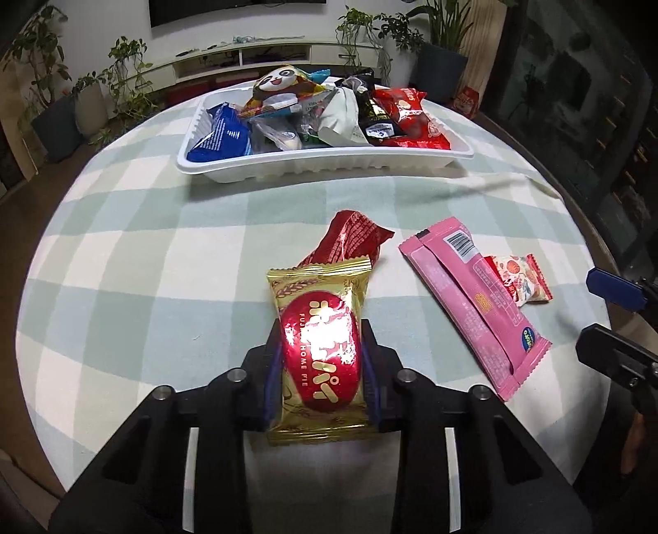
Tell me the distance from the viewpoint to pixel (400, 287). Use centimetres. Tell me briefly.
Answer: Relative to the camera, pixel (400, 287) sits at a depth of 14.4 cm.
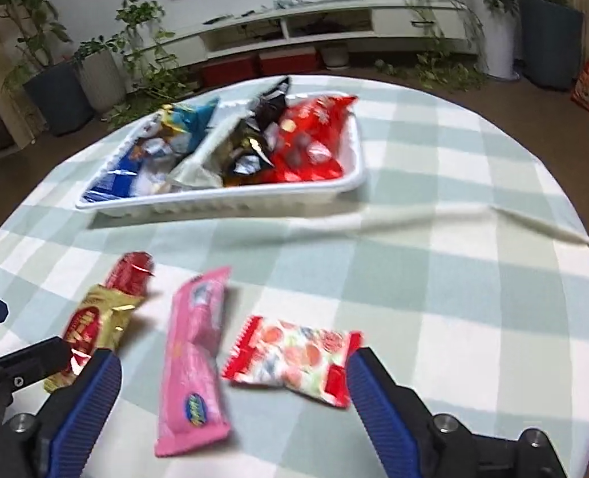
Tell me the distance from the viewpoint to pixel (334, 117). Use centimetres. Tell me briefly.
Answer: Relative to the camera, pixel (334, 117) sits at a depth of 32.1 cm.
